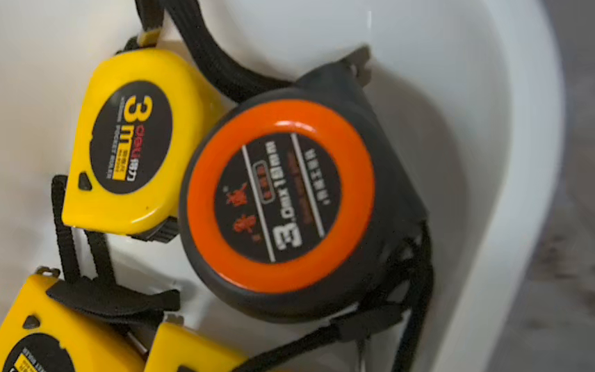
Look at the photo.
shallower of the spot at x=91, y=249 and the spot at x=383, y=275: spot at x=383, y=275
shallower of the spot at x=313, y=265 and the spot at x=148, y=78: spot at x=313, y=265
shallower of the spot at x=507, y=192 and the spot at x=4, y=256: spot at x=507, y=192
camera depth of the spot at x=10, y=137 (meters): 0.156
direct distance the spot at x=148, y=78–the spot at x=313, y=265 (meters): 0.074
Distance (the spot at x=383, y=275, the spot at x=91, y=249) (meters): 0.102
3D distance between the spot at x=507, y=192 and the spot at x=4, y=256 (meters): 0.161
